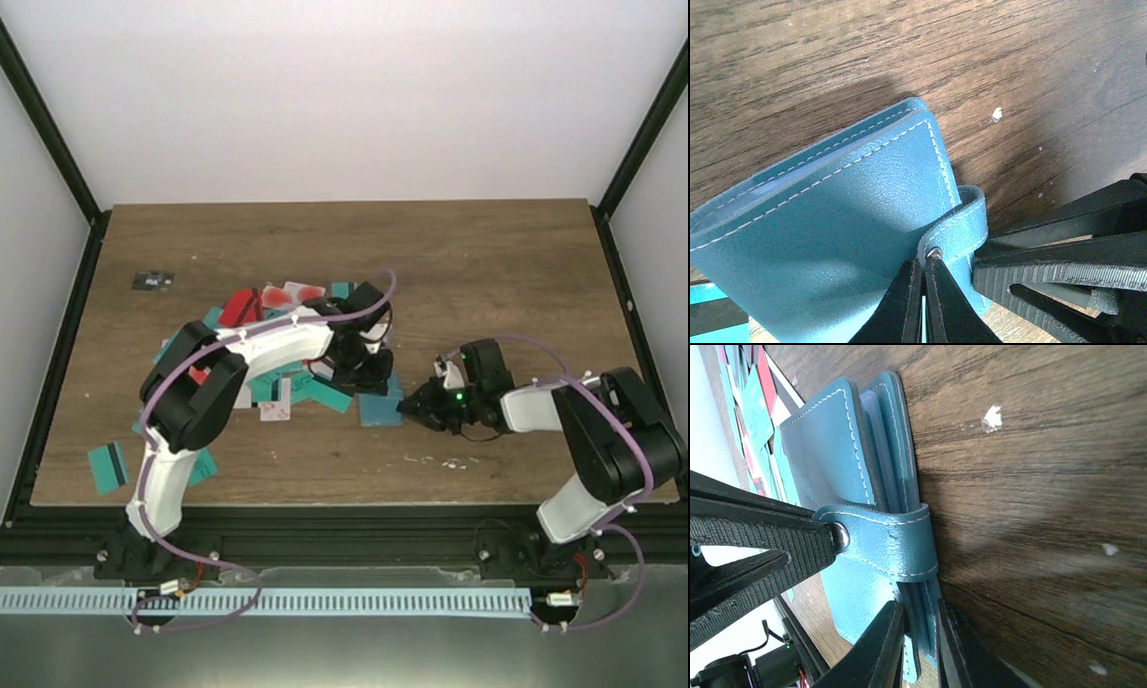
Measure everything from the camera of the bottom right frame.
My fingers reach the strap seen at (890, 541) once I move 0.9 centimeters to the left, 3.0 centimeters up and 0.1 centimeters back.
